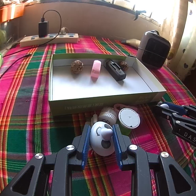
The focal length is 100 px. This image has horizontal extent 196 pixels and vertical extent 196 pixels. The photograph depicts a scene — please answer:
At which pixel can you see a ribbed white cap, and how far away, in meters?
(107, 115), 0.142 meters

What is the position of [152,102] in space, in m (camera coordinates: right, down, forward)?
(0.127, 0.011, 0.222)

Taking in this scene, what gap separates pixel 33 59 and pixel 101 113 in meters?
0.256

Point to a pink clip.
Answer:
(95, 69)

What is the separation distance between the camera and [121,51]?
41.2 cm

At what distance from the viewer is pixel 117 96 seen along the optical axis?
0.161 m

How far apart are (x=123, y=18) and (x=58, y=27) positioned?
1.250 ft

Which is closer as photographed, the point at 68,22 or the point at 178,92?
the point at 178,92

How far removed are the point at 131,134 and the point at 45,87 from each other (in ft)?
0.594

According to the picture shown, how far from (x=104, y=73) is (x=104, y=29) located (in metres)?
0.445

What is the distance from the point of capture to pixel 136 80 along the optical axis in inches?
10.53

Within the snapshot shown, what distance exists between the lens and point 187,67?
0.654 meters

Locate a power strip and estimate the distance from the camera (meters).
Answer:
(48,38), 0.331 meters

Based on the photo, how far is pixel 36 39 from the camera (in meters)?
0.317

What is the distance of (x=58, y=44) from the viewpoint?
347 mm

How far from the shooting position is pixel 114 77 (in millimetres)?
246

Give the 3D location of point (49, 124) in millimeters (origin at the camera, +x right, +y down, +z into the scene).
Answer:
(-73, 39, 142)

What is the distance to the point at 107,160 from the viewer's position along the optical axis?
4.90 inches

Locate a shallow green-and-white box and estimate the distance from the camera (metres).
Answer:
(101, 102), 0.159 metres

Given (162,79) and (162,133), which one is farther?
(162,79)

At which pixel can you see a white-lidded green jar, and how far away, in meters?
[129, 118], 0.140 meters

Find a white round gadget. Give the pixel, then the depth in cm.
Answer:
(101, 139), 10.7 cm

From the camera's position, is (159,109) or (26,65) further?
(26,65)
